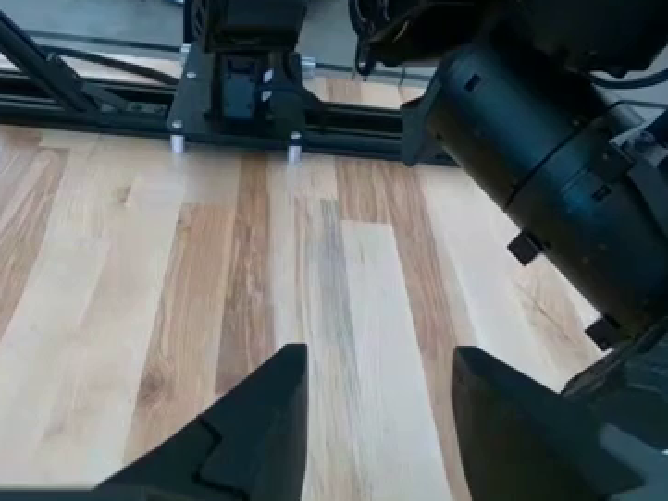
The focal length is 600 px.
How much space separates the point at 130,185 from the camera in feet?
1.63

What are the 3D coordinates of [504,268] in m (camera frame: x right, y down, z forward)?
(0.137, 0.015, 0.487)

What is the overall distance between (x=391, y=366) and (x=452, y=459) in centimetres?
7.1

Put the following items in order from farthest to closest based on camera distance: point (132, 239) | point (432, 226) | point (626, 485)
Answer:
point (432, 226), point (132, 239), point (626, 485)

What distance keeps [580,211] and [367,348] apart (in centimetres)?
22.2

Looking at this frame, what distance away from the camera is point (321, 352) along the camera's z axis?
38.8 centimetres

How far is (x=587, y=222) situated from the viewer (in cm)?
19.7

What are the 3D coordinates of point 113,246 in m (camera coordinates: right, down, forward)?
(-0.161, -0.003, 0.436)

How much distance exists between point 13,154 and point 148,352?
25.7 centimetres

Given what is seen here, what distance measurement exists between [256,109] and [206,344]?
0.855 feet

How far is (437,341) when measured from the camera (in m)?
0.41

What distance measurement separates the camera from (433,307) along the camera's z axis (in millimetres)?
438

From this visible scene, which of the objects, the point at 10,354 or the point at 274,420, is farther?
the point at 10,354

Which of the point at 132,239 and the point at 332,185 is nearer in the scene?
the point at 132,239

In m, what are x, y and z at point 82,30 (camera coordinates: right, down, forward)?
(-1.101, -0.962, 2.616)

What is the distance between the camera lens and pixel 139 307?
39.5 centimetres

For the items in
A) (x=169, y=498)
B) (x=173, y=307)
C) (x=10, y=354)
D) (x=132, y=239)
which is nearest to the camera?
(x=169, y=498)

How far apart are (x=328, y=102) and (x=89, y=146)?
24.1 centimetres

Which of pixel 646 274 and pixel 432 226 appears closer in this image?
pixel 646 274

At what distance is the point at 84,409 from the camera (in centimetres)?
32.9

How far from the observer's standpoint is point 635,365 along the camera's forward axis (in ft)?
0.47

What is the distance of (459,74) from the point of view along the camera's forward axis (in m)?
0.21

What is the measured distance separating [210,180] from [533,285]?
28.4 centimetres
